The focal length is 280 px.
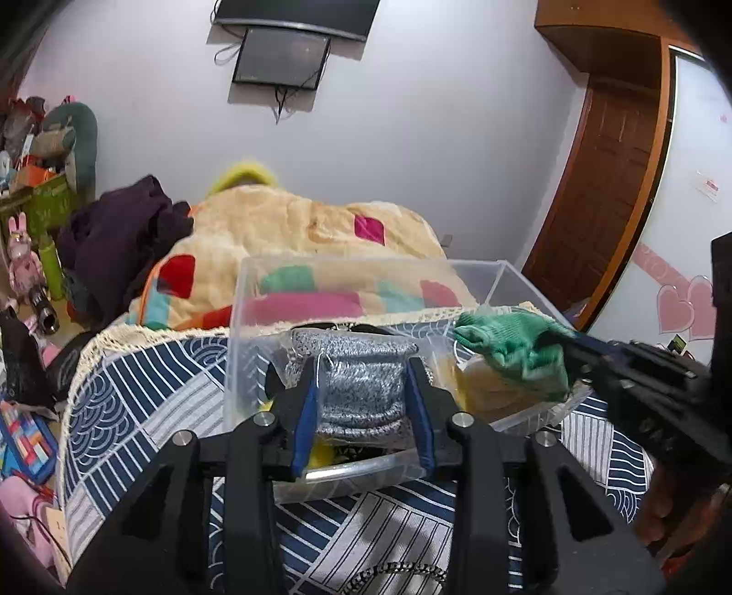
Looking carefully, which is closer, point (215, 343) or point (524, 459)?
point (524, 459)

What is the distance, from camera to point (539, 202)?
74.91 inches

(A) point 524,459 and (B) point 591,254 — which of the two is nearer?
(A) point 524,459

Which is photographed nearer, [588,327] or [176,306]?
[176,306]

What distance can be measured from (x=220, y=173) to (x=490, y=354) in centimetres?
143.2

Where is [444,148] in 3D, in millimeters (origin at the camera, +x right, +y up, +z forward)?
(457, 857, 1435)

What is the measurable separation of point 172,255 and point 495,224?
2.03 metres

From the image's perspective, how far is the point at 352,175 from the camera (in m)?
1.39

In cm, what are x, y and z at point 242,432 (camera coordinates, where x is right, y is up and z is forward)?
(-3.6, -4.0, 7.0)

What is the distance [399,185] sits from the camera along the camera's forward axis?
1.50 meters

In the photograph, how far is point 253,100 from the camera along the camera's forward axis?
997 millimetres

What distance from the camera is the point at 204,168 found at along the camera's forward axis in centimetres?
110.9

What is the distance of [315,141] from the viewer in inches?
48.20

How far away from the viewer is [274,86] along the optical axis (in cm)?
98.5

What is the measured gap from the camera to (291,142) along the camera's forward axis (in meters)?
1.19

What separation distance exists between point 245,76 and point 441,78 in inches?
39.79

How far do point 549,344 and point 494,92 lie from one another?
6.045 ft
